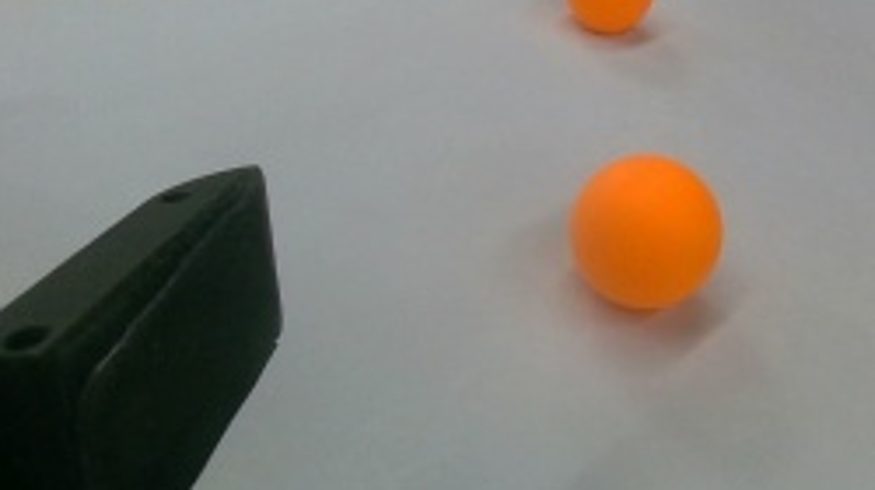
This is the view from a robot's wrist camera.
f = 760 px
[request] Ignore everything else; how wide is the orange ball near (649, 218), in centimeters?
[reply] 3.8 centimeters
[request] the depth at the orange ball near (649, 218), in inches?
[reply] 7.2 inches
